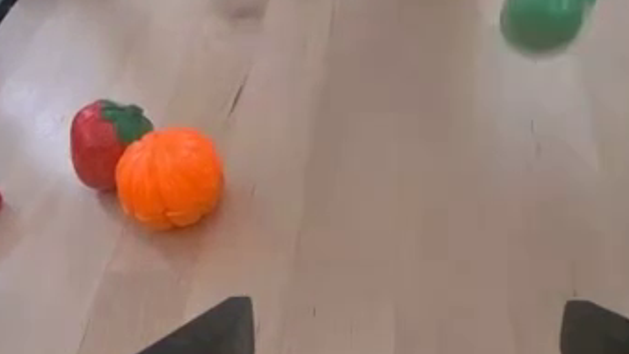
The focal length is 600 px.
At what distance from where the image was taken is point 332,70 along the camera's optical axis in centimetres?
37.2

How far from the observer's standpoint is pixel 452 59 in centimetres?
35.2

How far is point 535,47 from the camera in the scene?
0.221 metres

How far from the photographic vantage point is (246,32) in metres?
0.426

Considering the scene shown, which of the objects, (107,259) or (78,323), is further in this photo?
(107,259)

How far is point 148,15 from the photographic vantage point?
0.477m

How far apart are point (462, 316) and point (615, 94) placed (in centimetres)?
15.1

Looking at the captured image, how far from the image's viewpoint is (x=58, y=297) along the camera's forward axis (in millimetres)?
297

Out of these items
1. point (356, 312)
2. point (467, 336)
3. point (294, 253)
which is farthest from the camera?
point (294, 253)

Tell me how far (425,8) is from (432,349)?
243 millimetres

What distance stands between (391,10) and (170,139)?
182 millimetres

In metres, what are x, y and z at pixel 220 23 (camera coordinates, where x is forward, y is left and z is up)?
(0.443, 0.065, 0.108)

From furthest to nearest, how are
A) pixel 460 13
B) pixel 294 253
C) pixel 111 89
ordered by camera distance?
pixel 111 89
pixel 460 13
pixel 294 253

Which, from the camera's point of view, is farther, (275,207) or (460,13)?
(460,13)

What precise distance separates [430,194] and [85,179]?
0.603 feet

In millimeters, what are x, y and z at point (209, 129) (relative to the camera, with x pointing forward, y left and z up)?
(360, 61, 27)

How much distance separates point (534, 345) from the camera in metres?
0.220

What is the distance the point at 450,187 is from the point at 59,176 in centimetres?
22.8

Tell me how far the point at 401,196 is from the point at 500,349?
9.3cm

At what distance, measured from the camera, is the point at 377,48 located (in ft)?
1.235

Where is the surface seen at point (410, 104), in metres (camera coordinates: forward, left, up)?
(0.334, -0.053, 0.040)

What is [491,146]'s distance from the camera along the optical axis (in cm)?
29.7

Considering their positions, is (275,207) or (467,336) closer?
(467,336)
